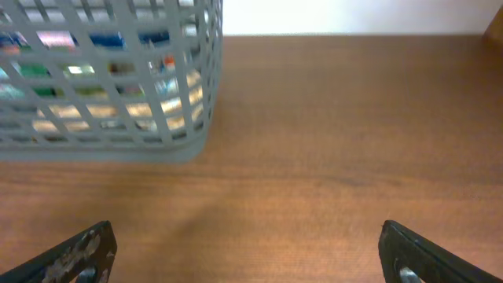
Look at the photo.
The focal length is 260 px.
How far would the fingers have to move in a straight line to touch the basket @ [110, 145]? Use cm. No need to be exact. Spell it out. Twenty-six centimetres
